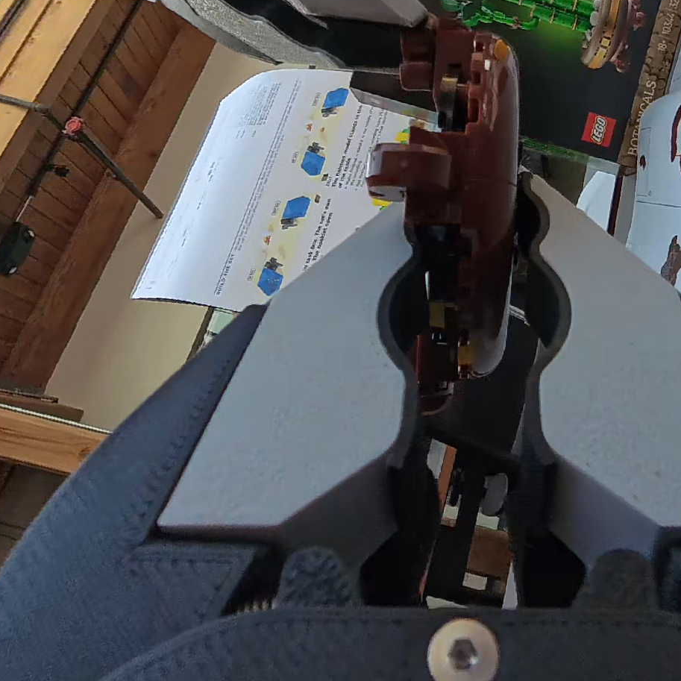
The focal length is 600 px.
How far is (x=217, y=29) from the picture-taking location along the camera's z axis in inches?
7.72

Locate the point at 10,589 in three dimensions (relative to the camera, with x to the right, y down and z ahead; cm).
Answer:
(-3.0, 2.3, 7.4)

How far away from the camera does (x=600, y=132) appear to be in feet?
1.480

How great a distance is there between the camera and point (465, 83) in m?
0.111

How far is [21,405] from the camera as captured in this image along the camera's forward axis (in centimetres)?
391.1

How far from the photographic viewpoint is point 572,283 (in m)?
0.092

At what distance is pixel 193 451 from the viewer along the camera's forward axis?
0.082 m

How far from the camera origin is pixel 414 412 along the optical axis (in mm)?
79

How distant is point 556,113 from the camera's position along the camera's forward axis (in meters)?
0.454

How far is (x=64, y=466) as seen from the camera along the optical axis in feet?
9.809
